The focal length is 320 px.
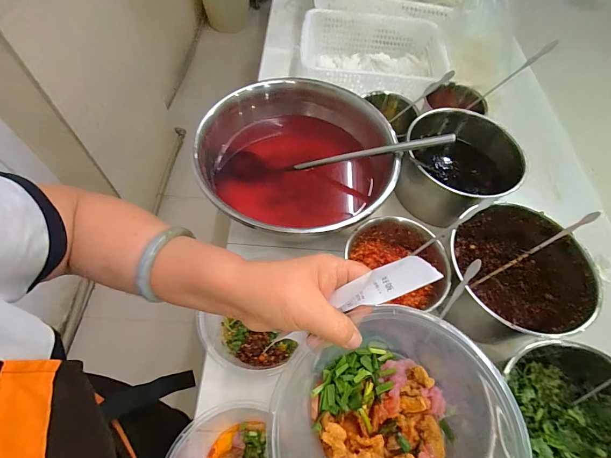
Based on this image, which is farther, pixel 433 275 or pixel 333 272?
pixel 333 272

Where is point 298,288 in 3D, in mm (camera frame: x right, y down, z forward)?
(-5, 45, 237)

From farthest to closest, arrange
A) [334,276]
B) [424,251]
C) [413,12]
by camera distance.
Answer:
[413,12], [424,251], [334,276]

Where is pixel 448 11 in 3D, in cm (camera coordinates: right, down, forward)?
(39.7, -60.6, 88.4)

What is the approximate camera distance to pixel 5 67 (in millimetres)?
751

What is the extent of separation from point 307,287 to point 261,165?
43.7 centimetres

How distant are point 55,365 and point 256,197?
427mm

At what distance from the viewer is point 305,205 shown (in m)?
0.616

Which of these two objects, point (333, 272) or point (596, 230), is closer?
point (333, 272)

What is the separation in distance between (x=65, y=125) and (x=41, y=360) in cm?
96.5

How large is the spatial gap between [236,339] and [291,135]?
0.448 meters

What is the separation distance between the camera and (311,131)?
2.317ft

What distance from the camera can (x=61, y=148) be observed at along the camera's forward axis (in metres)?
1.002

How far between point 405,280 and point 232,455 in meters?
0.366

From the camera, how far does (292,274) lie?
24.4 cm

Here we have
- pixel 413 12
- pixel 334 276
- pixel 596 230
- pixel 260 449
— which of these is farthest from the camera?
pixel 413 12

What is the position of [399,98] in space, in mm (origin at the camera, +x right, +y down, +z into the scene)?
(207, -287, 701)

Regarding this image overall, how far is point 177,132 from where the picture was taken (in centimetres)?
167.2

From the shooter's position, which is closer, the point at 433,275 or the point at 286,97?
the point at 433,275

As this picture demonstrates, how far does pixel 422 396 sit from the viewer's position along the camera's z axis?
0.948ft

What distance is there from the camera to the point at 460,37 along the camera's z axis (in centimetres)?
88.8

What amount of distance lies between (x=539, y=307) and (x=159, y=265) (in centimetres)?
60.1

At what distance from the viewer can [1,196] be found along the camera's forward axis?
8.94 inches
